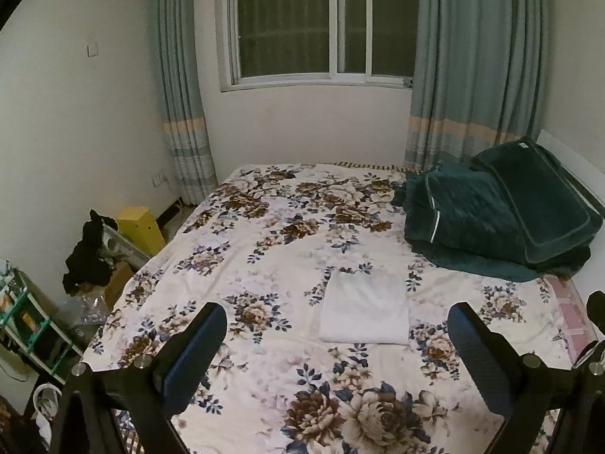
[INFO] the white garment physical width: 0.261m
[INFO] the green cloth located at (509, 219) camera distance: 0.865m
[INFO] foreground pick, the white garment vs the floral blanket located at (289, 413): the floral blanket
